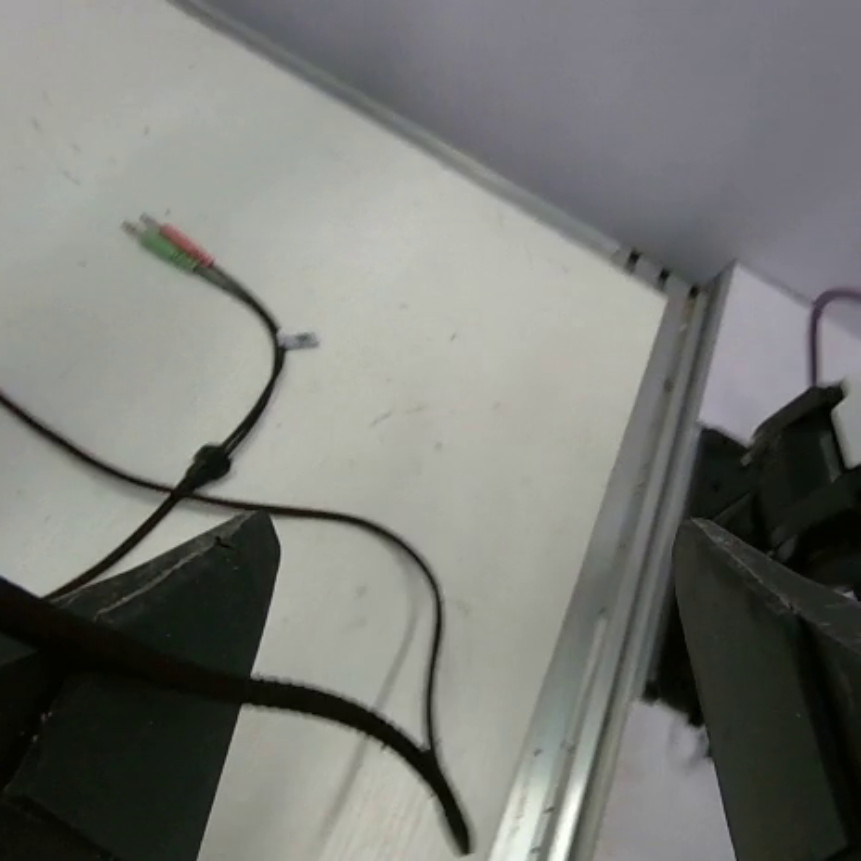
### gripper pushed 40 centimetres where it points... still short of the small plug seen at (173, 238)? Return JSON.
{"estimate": false}

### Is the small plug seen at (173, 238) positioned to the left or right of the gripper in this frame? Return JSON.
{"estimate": "left"}

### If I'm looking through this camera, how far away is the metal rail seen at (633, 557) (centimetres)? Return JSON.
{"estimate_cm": 44.8}

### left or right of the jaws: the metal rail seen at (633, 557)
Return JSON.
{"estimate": "right"}

